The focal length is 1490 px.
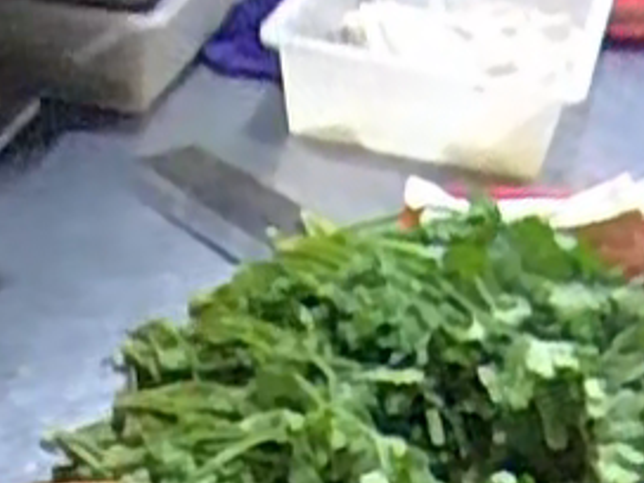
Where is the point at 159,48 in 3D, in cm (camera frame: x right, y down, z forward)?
(-13.0, -15.6, 121.9)

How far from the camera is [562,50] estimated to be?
1.319 meters

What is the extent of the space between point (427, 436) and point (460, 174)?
0.474m

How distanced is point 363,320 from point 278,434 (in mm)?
82

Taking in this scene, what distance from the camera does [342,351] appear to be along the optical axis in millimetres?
750

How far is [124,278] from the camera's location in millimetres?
1048

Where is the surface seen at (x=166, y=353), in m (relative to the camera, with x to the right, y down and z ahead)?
(-0.085, 0.062, 0.828)

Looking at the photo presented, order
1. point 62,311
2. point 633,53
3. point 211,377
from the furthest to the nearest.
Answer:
point 633,53, point 62,311, point 211,377

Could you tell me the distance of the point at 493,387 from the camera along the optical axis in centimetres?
72.3

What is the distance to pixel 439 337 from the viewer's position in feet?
2.448

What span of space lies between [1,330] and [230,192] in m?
0.236

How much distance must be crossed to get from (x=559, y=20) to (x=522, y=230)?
0.574 metres

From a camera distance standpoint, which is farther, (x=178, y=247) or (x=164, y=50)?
(x=164, y=50)

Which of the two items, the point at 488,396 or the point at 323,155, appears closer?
the point at 488,396

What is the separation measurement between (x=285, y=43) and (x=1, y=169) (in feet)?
0.774

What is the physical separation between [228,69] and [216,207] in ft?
0.861

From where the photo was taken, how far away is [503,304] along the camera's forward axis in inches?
29.51

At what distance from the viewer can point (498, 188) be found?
3.787 ft

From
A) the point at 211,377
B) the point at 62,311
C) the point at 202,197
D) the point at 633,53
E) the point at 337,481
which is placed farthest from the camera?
the point at 633,53

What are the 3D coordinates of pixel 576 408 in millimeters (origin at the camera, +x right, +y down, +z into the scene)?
(127, 83, 733)

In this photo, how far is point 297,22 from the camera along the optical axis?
3.914ft

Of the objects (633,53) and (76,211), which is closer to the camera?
(76,211)

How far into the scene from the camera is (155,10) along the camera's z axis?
117.0 cm
